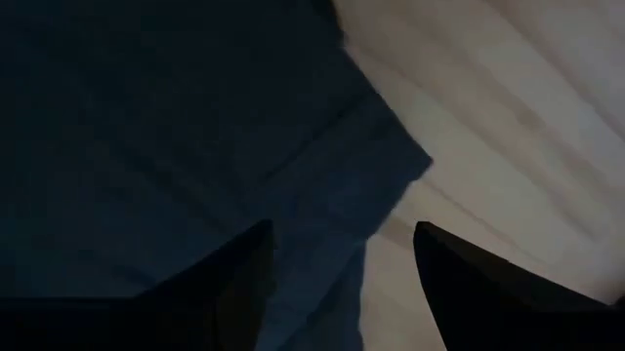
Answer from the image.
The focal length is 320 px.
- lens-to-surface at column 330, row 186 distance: 18 cm
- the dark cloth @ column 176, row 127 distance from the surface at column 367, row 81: 10 cm
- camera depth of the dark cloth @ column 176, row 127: 16 cm
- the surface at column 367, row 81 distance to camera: 16 cm
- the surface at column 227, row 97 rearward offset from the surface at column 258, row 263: 7 cm
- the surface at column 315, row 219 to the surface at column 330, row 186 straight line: 2 cm
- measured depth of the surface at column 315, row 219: 18 cm
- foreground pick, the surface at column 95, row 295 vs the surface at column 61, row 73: the surface at column 61, row 73
